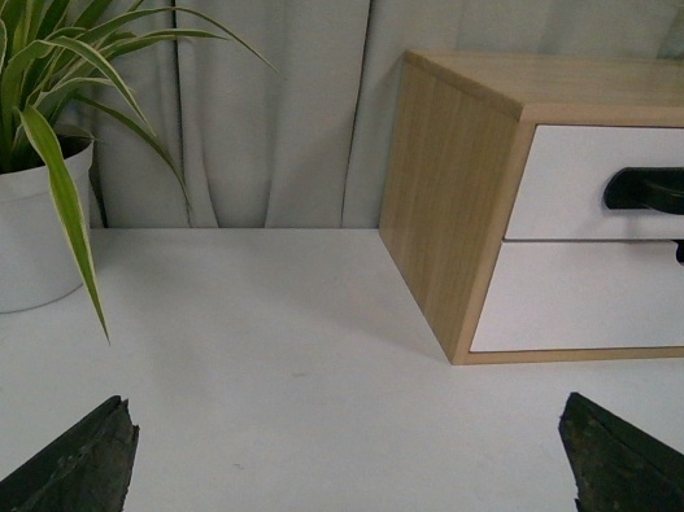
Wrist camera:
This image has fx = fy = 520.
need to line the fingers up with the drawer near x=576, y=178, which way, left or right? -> right
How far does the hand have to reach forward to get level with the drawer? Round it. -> approx. 26 cm
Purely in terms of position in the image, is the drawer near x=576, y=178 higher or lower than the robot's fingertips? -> higher
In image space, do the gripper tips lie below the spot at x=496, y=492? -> no
